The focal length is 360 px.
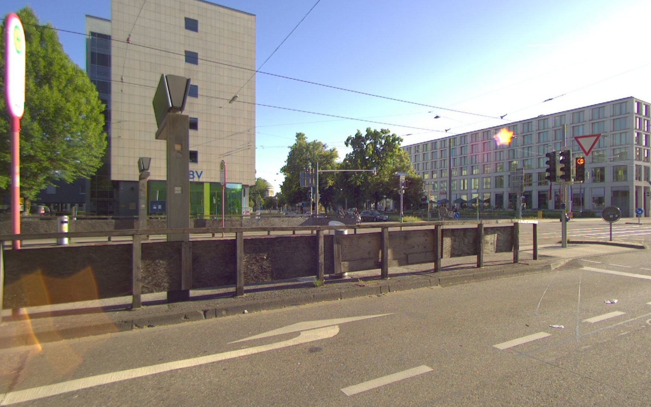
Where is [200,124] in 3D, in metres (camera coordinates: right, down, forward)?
(-13.12, -8.02, 38.59)

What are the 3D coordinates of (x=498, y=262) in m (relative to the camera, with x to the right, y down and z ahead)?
(4.32, 1.40, 9.00)

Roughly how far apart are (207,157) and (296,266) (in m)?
35.3

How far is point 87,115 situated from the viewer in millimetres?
29447

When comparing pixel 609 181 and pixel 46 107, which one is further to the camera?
pixel 609 181

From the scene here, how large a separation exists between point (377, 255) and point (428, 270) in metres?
1.43

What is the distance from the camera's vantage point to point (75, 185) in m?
60.5

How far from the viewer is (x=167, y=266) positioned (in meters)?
5.15

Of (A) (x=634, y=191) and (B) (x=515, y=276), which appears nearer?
(B) (x=515, y=276)

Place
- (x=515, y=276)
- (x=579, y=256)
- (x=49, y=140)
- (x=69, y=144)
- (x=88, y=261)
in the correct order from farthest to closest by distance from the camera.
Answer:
(x=69, y=144) → (x=49, y=140) → (x=579, y=256) → (x=515, y=276) → (x=88, y=261)

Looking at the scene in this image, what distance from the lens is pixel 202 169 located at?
38.6m

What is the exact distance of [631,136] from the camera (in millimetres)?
72163

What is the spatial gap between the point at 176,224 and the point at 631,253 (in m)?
13.5

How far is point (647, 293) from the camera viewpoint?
21.2ft

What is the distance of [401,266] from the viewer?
27.7ft

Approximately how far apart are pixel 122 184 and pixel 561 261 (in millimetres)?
36476

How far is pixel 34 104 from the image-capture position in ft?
77.2

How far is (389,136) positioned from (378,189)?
10.0 metres

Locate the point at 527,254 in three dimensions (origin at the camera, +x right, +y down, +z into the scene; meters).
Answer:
(6.05, 1.47, 10.78)

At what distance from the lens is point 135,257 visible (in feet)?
16.2

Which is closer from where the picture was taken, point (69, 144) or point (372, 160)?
point (69, 144)

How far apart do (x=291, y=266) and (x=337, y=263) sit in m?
0.92

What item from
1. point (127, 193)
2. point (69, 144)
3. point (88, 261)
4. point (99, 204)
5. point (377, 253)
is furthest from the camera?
point (99, 204)
